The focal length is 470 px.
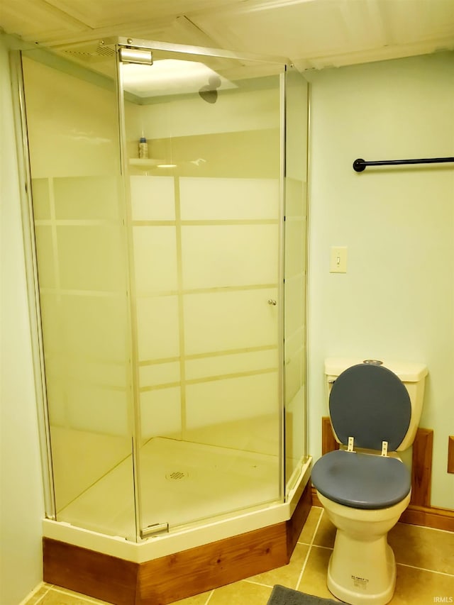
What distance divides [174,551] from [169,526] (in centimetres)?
9

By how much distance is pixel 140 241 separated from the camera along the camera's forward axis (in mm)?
1892

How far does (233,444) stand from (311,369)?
21.2 inches

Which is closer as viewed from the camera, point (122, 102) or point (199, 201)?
point (122, 102)

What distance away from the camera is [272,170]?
198cm

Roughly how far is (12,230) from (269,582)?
169 cm

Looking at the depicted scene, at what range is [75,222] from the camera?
1825 millimetres

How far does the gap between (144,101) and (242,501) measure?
67.3 inches

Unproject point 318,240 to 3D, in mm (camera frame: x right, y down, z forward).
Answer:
(442, -297, 2240)

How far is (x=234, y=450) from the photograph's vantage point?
2.29m

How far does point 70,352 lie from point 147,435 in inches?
19.5

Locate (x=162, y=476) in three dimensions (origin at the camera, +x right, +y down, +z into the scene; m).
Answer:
(-0.29, 0.78, 2.08)

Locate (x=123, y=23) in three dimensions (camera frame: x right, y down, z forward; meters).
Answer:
(-0.36, -0.98, 1.63)

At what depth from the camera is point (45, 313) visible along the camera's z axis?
1.85 meters

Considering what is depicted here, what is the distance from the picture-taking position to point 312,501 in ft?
7.83

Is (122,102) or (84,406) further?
(84,406)

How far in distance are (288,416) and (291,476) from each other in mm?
282

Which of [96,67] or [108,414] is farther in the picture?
[108,414]

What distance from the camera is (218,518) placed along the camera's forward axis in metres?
1.88

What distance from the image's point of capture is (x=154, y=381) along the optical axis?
82.1 inches

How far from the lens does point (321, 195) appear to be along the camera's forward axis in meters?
2.21
